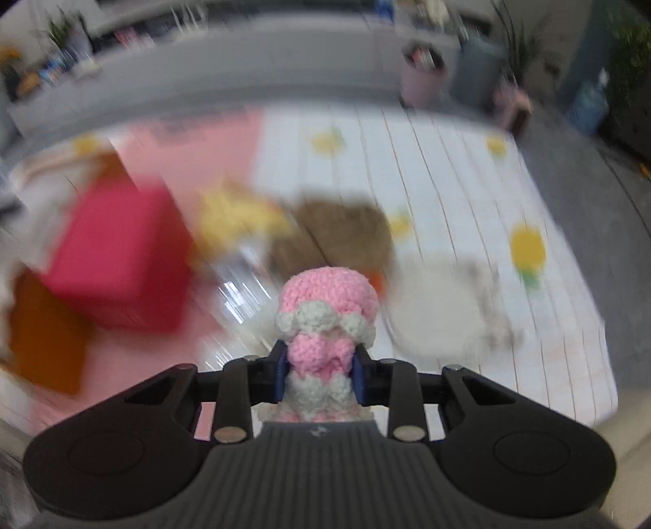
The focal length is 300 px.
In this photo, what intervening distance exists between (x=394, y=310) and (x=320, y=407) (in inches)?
8.84

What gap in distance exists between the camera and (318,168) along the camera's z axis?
419 millimetres

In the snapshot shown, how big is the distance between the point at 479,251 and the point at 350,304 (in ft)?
1.02

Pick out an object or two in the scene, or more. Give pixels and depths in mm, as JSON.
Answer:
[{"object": "round cream pouch", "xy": [440, 309], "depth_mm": 314}]

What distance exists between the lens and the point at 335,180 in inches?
16.07

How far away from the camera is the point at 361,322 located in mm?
117

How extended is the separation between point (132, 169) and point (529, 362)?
0.64 meters

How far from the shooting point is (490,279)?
1.039ft

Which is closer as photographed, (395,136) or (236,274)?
(236,274)

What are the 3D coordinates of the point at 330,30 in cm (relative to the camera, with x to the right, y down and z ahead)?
(4.4, -116.9, 112.9)

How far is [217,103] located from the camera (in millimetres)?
1210

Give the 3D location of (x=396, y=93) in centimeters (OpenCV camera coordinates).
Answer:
(37.1, -88.0, 128.5)

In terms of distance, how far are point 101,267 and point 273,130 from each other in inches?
14.23

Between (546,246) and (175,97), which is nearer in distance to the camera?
(546,246)

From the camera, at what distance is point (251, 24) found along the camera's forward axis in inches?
44.91

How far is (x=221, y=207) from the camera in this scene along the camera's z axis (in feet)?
1.13

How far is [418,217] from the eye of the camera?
0.38 m

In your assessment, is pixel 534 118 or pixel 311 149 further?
pixel 534 118
